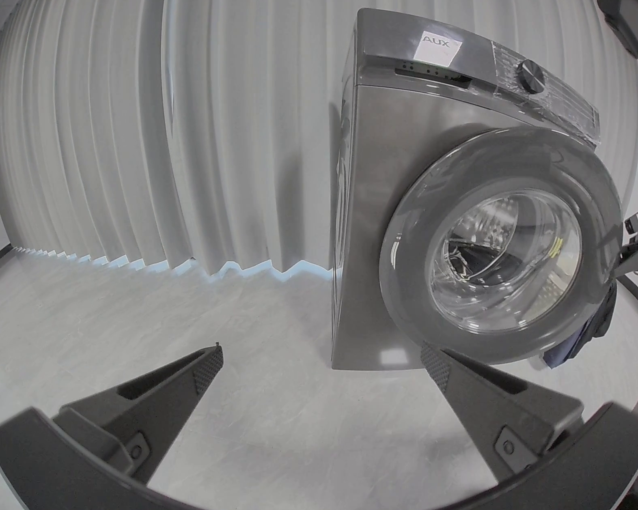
The distance from the camera to the machine seen at <383, 173> is 0.304 m.
The distance from the camera to point <220, 401> is 0.518 m.
The distance from the camera to point <193, 245> is 0.981 m.
The distance from the camera to point <388, 199> is 0.326 m.
The distance from the camera to point <306, 397> is 0.555 m.
The distance from the camera to point <408, 223> is 0.318 m.
From where the picture was taken, point <292, 435> is about 0.460 m away.
From the viewpoint of this photo, point <364, 147> is 0.285 m away.
